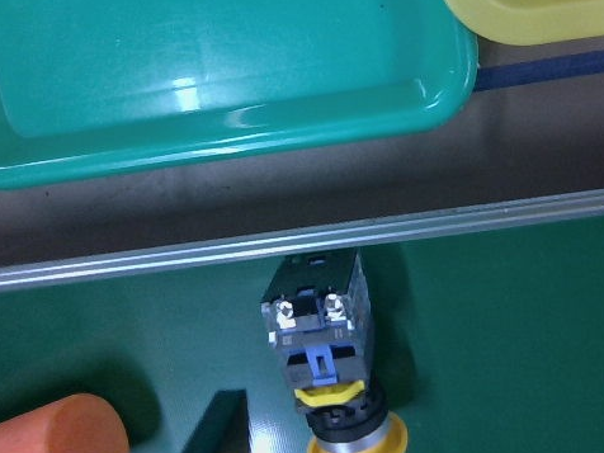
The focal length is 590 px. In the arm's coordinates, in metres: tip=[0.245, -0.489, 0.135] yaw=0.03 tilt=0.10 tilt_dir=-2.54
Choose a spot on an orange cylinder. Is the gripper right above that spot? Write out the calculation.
Orange cylinder: pixel (69, 446)
Going straight down, the gripper lands at: (426, 310)
Offset right in the picture ~ -0.140 m
Offset up in the picture ~ -0.052 m
Picture right, in the arm's axes = (cos(yaw), sin(yaw)) = (cos(0.03), sin(0.03)) = (1.000, 0.030)
Picture up, in the arm's axes = (-sin(yaw), cos(yaw)) = (-0.030, 1.000)
Move = offset right * picture right + offset up * picture up = -0.140 * (1.000, 0.030) + (-0.052) * (-0.030, 1.000) = (-0.138, -0.056) m
Target = tip + move = (0.245, -0.489) + (-0.138, -0.056) = (0.107, -0.545) m
Length of the move = sqrt((-0.138)**2 + (-0.056)**2) = 0.149 m
Lined up (within 0.02 m)? 0.149 >= 0.02, so no
